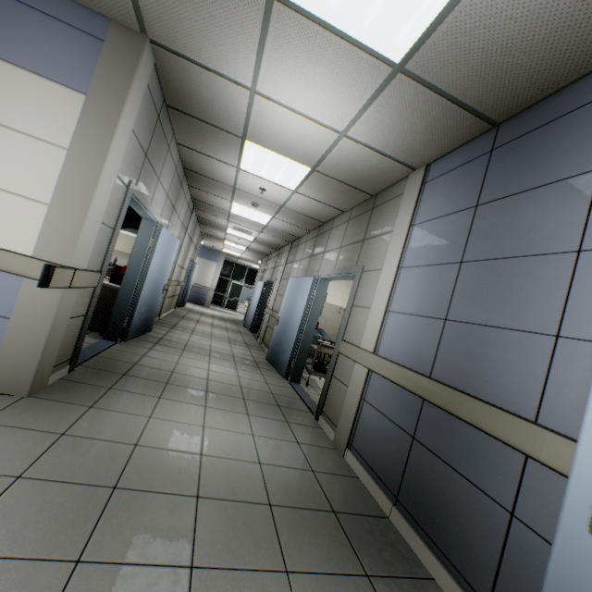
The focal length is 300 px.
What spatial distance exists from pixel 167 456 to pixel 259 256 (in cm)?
1251

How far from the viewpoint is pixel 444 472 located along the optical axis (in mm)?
2008

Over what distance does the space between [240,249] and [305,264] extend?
7.59m

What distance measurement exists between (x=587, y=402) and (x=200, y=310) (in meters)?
14.1

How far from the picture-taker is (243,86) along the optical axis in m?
2.91

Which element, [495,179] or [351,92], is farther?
[351,92]

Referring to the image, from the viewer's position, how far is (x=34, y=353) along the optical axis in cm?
249

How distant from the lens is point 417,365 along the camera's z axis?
8.33ft

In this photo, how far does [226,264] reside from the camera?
20.3 metres

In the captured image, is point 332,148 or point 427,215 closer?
point 427,215

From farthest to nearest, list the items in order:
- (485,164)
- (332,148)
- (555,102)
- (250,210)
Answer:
(250,210) > (332,148) > (485,164) > (555,102)

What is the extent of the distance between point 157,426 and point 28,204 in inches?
85.7

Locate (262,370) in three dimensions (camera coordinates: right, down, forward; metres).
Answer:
(-0.67, 1.48, 5.88)

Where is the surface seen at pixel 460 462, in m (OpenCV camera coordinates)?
(1.07, 1.08, 1.92)

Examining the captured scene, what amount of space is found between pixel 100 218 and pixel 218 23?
1.92 meters

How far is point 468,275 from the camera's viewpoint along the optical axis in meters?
2.31

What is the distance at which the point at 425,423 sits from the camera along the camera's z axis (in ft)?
7.47

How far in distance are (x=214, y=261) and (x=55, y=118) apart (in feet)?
48.0

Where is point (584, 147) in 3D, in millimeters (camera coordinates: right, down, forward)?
(1723, -888, 1770)

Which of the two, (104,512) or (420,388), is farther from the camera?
(420,388)

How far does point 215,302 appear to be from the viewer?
796 inches

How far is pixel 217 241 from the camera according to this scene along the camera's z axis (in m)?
13.6

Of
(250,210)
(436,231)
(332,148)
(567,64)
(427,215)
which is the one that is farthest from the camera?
(250,210)
